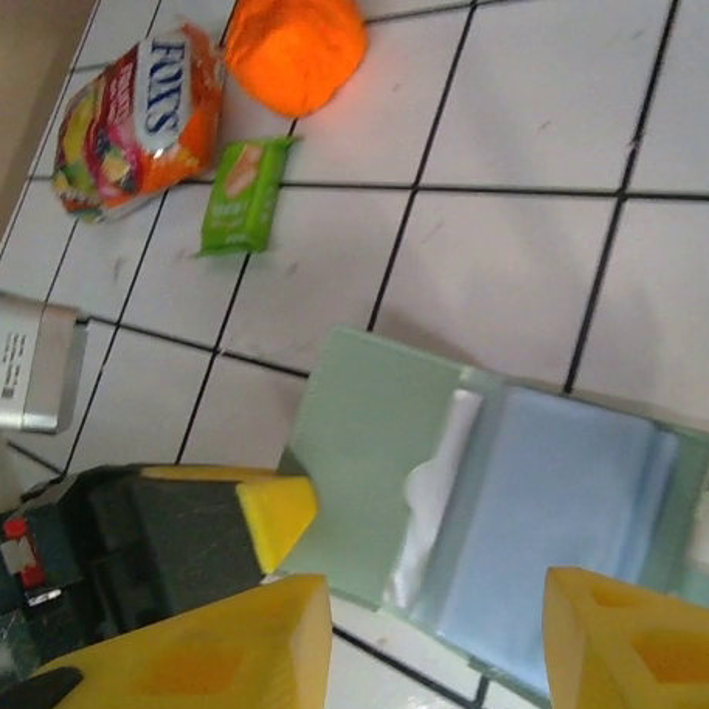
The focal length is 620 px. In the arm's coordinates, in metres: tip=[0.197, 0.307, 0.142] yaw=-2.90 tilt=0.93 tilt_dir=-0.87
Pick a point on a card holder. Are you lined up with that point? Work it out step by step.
Card holder: pixel (545, 497)
Where the gripper would land if lowered straight down: (638, 594)
Error right in the picture ≈ -0.026 m
Error up in the picture ≈ 0.033 m
Picture right, in the arm's axes = (cos(yaw), sin(yaw)) = (cos(-2.90), sin(-2.90)) = (-0.971, -0.239)
Picture up, in the arm's axes = (-sin(yaw), cos(yaw)) = (0.239, -0.971)
Move = error right × picture right + error up × picture up = -0.026 × (-0.971, -0.239) + 0.033 × (0.239, -0.971) = (0.033, -0.026) m
Goal = tip + move = (0.197, 0.307) + (0.033, -0.026) = (0.230, 0.281) m
Length of the move = √(0.033² + (-0.026)²) = 0.042 m
Lined up (within 0.02 m)? 0.042 ≥ 0.02, so no
